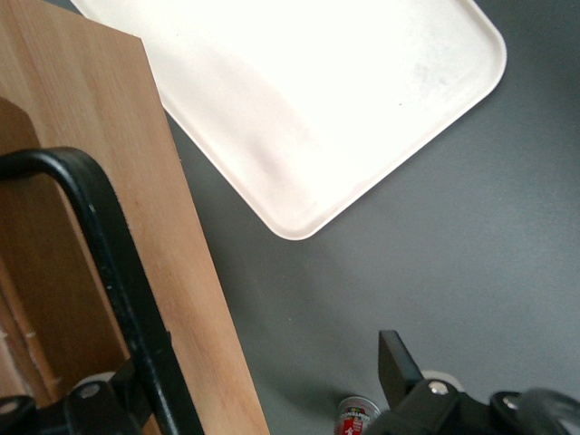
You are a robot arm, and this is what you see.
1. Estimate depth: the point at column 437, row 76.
12.1 inches
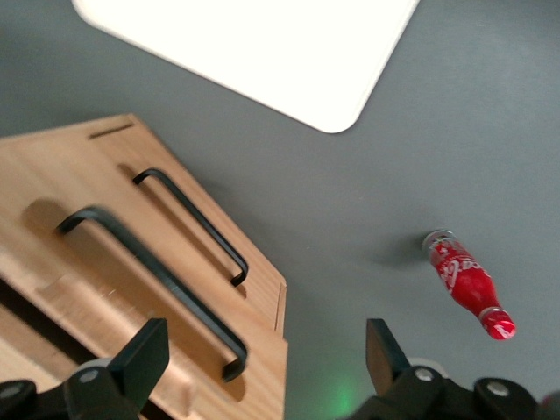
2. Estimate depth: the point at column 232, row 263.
16.1 inches
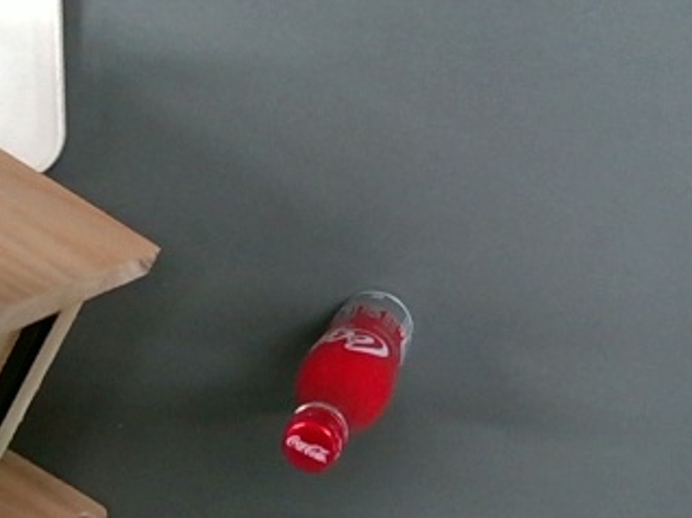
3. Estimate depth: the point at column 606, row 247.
21.0 inches
